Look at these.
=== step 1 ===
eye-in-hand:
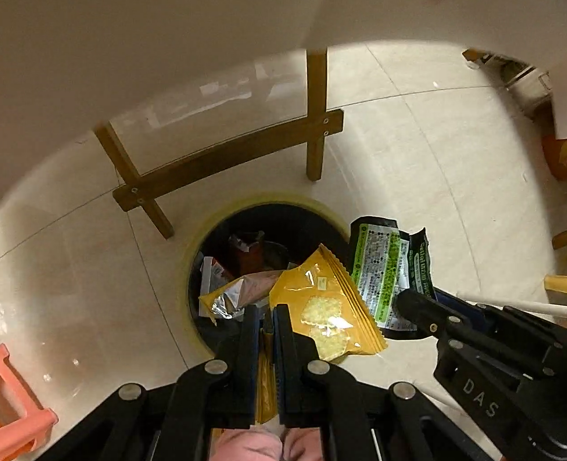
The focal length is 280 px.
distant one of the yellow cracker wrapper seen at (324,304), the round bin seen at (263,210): the round bin
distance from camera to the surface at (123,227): 527mm
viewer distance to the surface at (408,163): 644mm
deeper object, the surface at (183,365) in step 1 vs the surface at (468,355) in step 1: the surface at (183,365) in step 1
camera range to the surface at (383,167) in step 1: 629mm
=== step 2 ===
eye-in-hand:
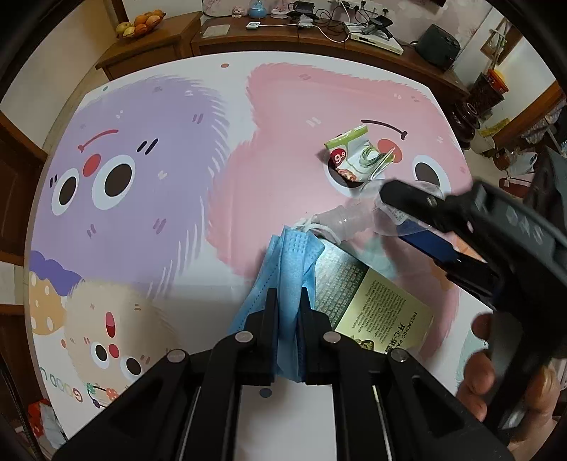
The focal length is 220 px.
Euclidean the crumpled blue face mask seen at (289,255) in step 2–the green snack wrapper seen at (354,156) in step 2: 142mm
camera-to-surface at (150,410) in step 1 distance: 56mm
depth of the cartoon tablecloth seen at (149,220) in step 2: 176mm
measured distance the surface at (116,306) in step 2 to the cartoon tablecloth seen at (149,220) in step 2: 90mm
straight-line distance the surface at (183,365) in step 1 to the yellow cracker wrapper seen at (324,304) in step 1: 500mm
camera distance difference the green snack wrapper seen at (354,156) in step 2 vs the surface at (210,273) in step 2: 27mm
